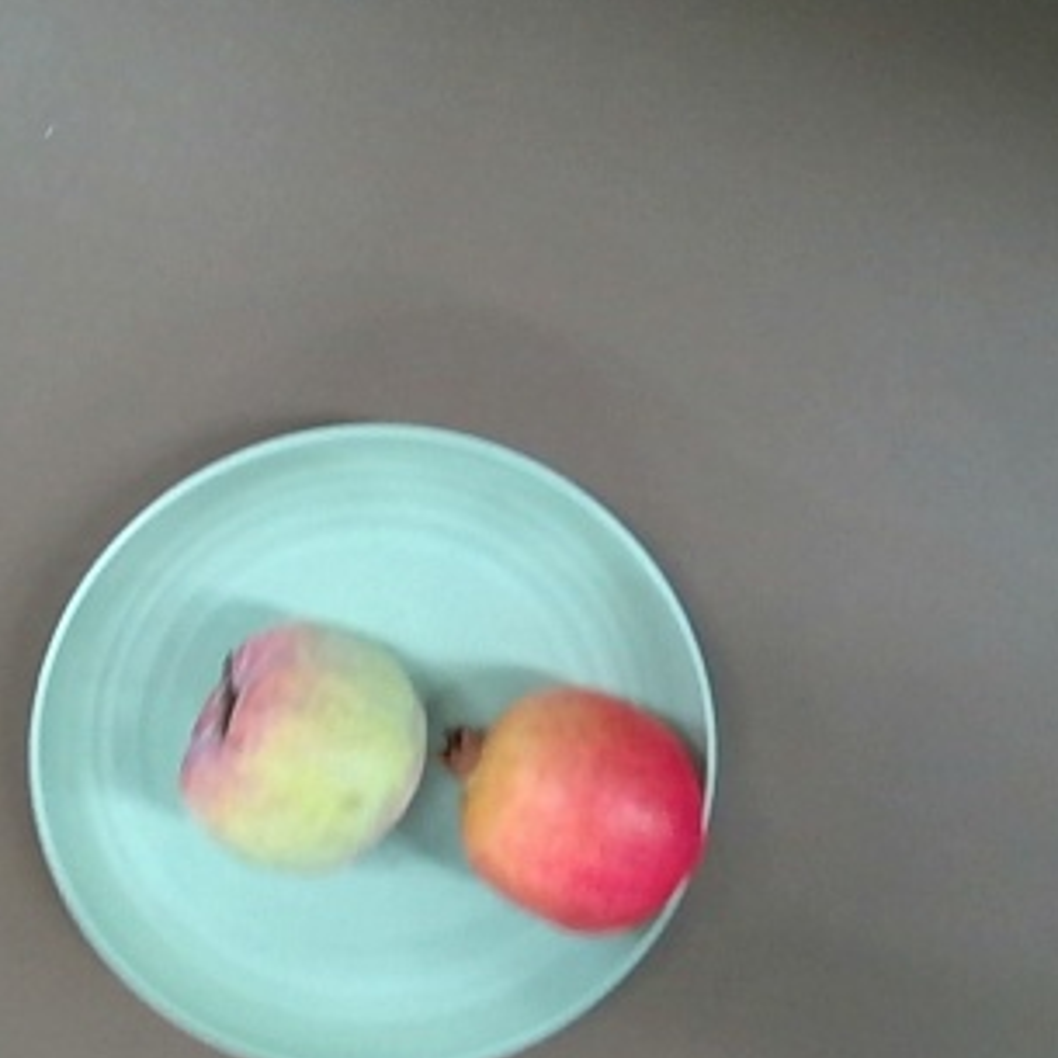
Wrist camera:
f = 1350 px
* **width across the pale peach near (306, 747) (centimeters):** 6.9
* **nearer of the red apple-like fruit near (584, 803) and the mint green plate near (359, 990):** red apple-like fruit
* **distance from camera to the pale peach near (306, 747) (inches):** 15.5
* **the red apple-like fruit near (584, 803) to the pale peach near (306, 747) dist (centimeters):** 8.7
